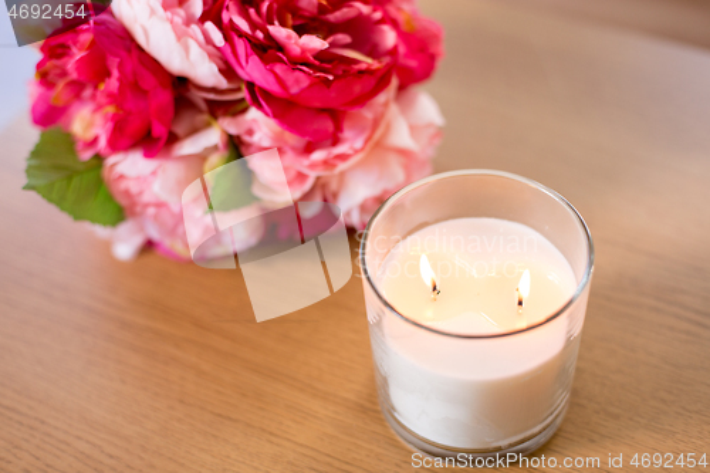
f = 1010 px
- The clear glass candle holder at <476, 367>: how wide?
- about 8.6 cm
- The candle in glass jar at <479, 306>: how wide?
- about 9.4 cm
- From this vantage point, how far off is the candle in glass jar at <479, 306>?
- about 41.4 cm
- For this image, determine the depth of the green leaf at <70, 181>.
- about 46.8 cm
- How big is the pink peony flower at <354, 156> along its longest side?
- about 9.1 cm
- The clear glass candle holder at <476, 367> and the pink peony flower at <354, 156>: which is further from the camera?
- the pink peony flower
